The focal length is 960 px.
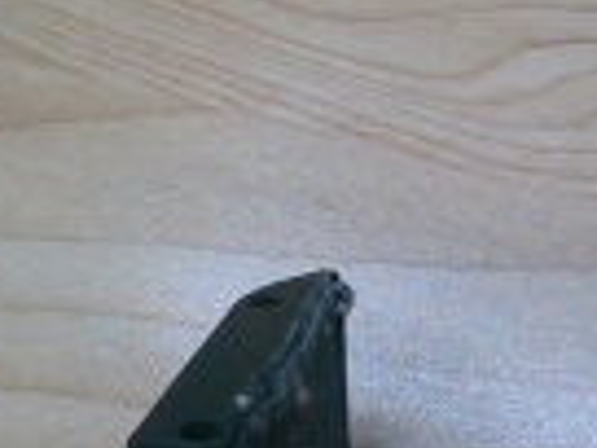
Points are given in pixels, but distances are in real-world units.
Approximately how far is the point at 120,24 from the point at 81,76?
0.011 m

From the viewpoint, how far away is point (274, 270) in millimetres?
123

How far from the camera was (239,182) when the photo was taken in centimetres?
13.1

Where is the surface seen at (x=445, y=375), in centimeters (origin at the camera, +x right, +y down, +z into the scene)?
(1.7, 1.8, 11.0)

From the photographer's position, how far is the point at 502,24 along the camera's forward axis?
141 mm

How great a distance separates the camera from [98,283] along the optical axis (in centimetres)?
12.6

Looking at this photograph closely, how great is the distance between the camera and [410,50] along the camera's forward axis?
0.140 m

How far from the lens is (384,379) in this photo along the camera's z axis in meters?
0.111

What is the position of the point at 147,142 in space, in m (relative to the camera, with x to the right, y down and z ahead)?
(-0.019, -0.011, 0.138)

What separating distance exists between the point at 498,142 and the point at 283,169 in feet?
0.095

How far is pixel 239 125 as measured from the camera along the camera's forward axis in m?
0.137

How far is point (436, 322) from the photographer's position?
114 mm

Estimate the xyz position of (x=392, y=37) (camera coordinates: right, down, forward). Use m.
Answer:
(0.014, -0.027, 0.142)

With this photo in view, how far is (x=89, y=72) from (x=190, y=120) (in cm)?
1.8

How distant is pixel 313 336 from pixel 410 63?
0.068 meters

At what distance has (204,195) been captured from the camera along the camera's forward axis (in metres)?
0.131
